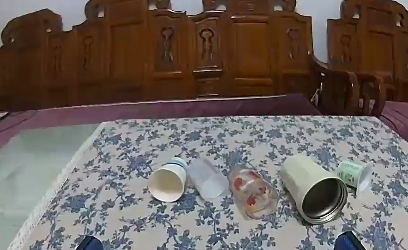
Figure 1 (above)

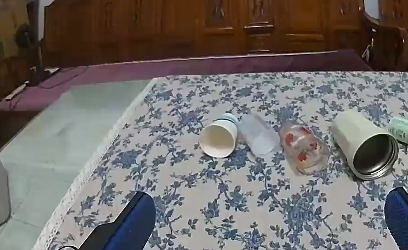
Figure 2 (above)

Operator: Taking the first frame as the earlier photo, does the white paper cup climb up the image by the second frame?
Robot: Yes
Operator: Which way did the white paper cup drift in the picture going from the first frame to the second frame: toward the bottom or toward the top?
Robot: Toward the top
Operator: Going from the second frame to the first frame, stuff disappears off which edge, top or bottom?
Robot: Bottom
